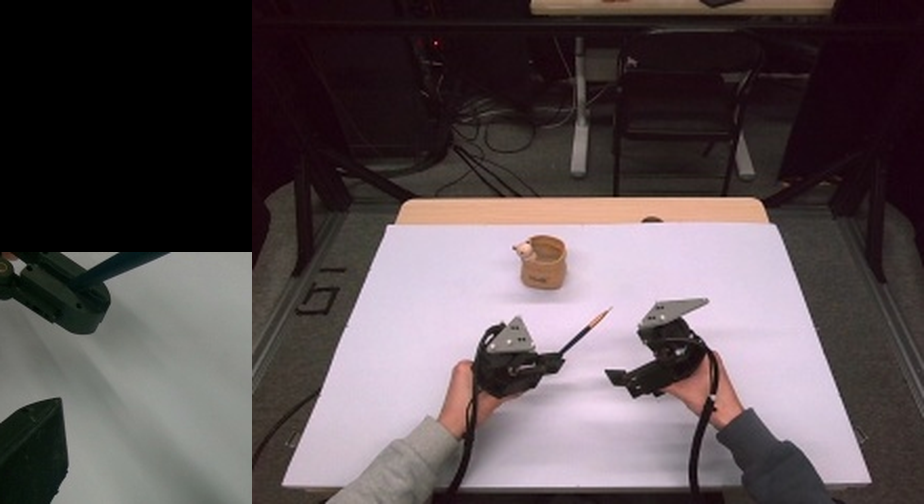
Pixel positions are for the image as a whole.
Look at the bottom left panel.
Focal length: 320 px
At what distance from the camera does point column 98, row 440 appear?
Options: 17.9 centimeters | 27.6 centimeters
17.9 centimeters
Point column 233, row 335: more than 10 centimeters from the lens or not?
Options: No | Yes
Yes
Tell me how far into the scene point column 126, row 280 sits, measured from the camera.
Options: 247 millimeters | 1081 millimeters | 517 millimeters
247 millimeters
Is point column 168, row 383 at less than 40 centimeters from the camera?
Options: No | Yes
Yes
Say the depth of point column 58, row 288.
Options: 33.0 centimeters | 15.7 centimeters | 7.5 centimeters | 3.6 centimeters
15.7 centimeters
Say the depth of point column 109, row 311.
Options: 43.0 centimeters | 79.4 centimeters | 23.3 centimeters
23.3 centimeters
